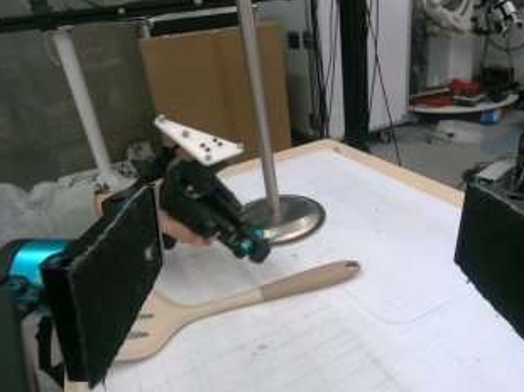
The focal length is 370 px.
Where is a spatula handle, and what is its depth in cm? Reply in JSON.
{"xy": [333, 272], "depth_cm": 40.5}
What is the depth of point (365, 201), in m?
0.569
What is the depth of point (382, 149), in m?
2.810
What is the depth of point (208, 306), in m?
0.403
